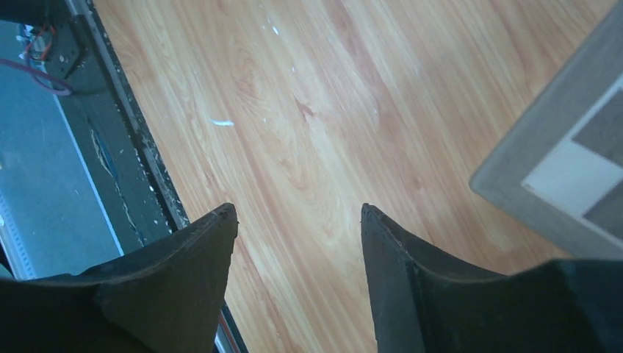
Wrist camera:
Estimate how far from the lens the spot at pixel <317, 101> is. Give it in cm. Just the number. 26.7
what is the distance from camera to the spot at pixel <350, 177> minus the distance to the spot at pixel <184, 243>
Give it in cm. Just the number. 16.9
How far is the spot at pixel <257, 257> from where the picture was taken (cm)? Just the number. 33.2
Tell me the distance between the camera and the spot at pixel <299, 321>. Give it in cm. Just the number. 31.8
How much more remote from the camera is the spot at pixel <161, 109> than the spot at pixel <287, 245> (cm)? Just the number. 5.8
